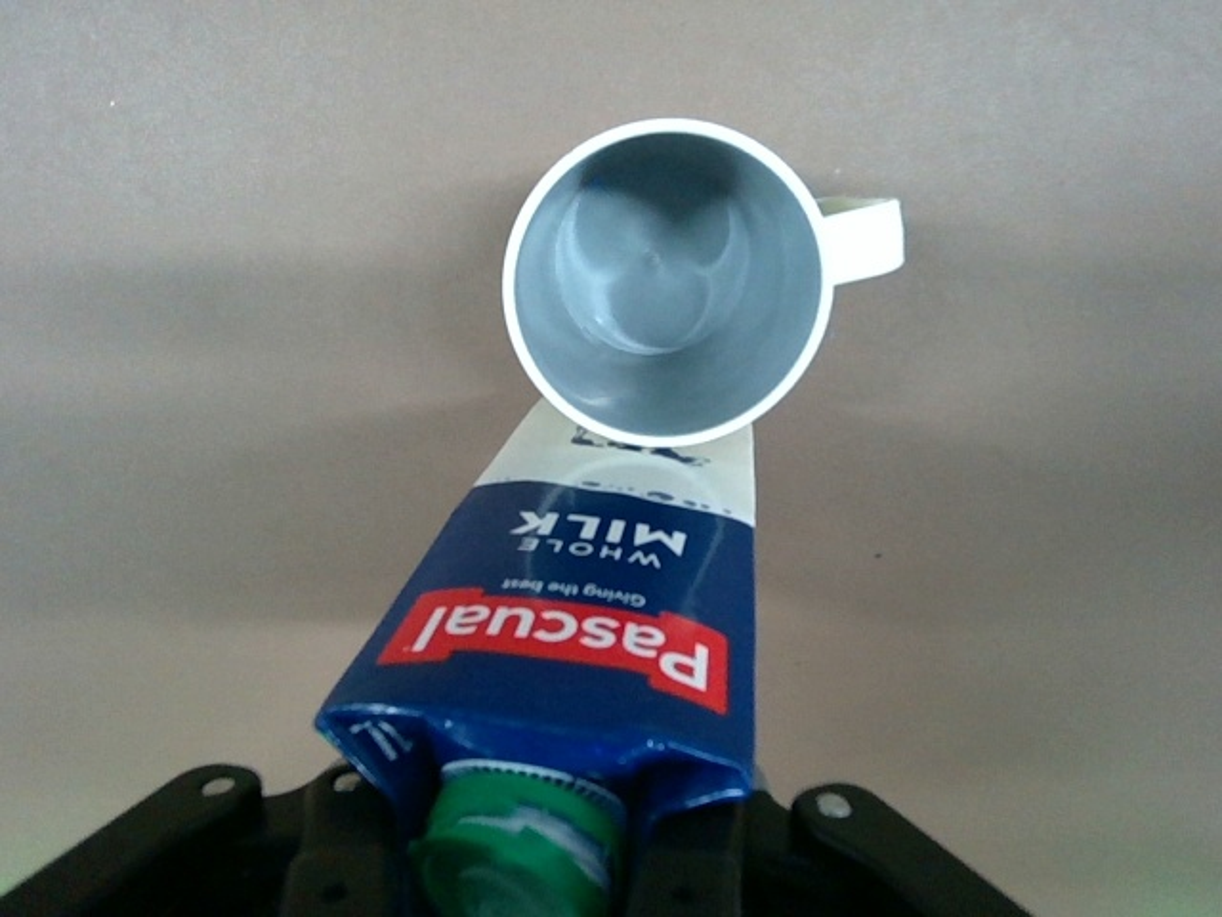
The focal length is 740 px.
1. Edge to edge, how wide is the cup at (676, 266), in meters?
Around 0.081 meters.
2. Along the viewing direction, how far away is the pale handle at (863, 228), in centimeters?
Around 19.6 centimeters.
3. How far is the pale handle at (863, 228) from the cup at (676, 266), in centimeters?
Around 8.9 centimeters.
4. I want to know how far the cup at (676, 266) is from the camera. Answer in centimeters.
Around 27.3 centimeters.
